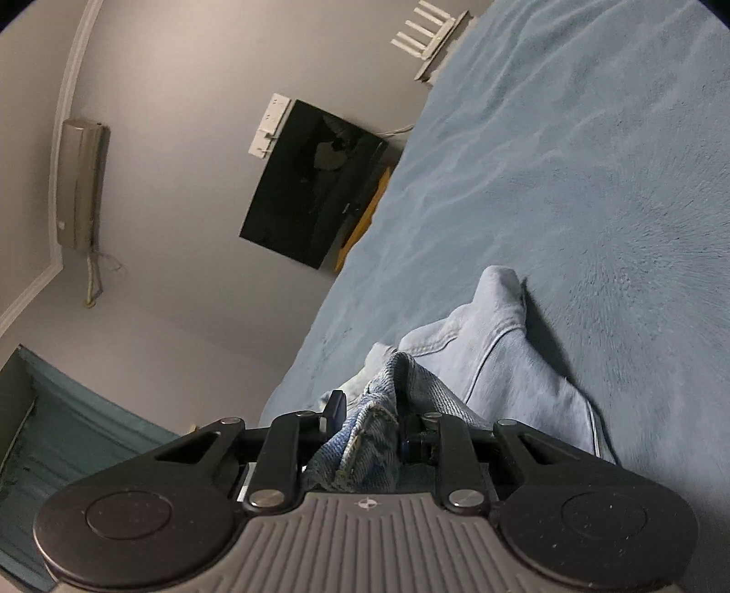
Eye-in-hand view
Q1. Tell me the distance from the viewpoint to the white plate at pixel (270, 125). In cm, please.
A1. 146.3

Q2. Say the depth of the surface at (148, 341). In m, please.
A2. 2.153

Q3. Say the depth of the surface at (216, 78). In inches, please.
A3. 50.7

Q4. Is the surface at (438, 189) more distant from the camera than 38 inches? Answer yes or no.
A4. no

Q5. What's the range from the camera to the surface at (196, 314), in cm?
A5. 221.6

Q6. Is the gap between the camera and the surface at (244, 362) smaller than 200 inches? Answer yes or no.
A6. yes

